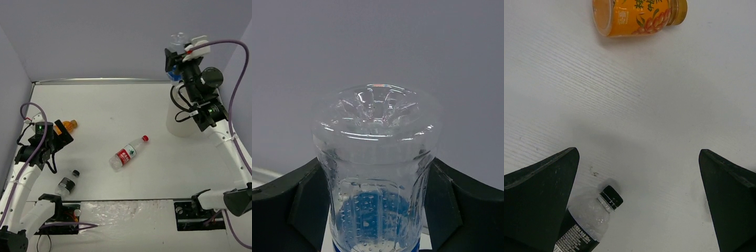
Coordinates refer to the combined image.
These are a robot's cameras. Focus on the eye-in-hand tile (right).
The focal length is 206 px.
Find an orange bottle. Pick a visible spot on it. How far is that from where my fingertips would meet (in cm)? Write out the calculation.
Where the fingertips would meet: pixel (638, 152), depth: about 14.9 cm
Orange bottle: pixel (638, 14), depth: about 22.7 cm
Forward = object depth - fingertip depth = 22.7 - 14.9 = 7.8 cm
Right of the fingertips: about -0.4 cm
Down from the fingertips: about -14.4 cm
Total distance = sqrt(forward^2 + right^2 + down^2) = sqrt(7.8^2 + (-0.4)^2 + (-14.4)^2) = 16.4 cm
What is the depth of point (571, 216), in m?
0.249
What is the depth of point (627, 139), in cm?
30.2
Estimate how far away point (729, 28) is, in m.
0.332
